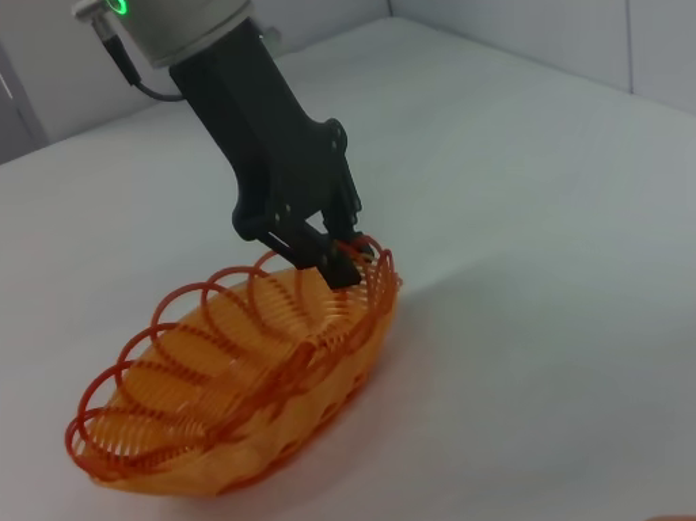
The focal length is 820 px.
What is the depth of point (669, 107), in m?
0.600
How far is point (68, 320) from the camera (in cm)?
53.3
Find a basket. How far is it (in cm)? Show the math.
Location: (224, 388)
Endpoints: (120, 489), (369, 239)
Size in the image = √((369 − 120)² + (489 − 239)²) = 353 px
Physical size ≈ 17.5 cm
Distance = focal length × physical size / size in the image = 820 × 17.5 / 353 = 40.7 cm
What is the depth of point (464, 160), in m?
0.602
